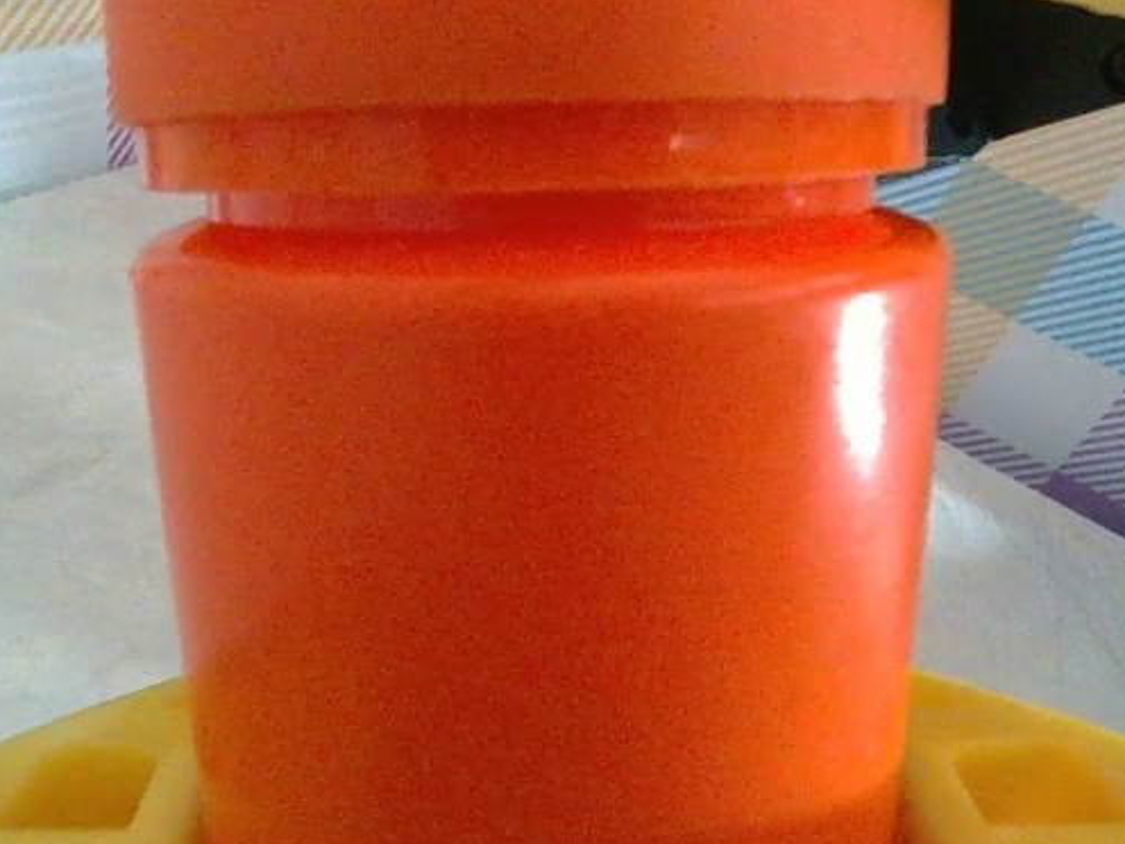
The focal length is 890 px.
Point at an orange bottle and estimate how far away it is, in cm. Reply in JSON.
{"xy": [543, 334], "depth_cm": 4.6}
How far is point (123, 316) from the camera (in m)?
0.461
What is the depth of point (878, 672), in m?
0.060
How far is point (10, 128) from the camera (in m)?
0.504
